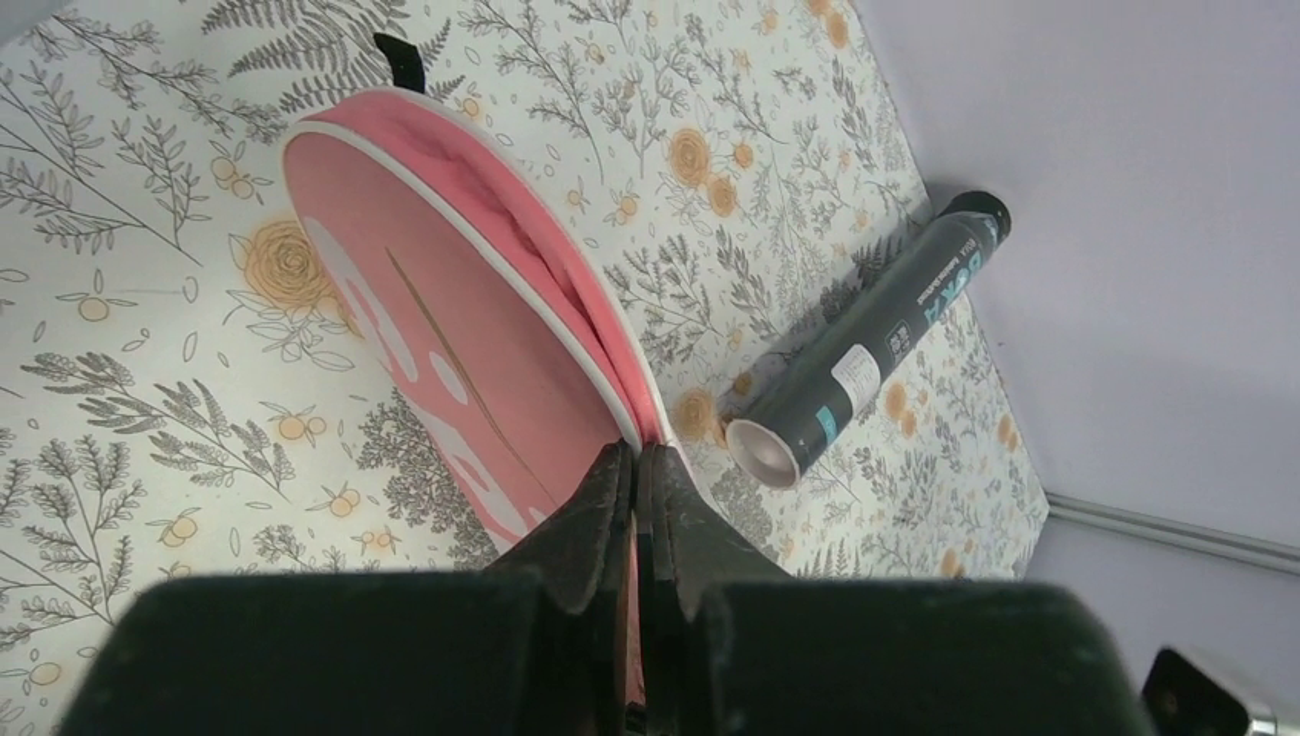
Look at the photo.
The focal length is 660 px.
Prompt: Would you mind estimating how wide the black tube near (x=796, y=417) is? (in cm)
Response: 6.1 cm

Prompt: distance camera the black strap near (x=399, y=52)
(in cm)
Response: 31.8 cm

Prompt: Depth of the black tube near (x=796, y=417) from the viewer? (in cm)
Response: 47.8 cm

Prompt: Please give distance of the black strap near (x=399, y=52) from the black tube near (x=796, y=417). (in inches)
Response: 13.2 in

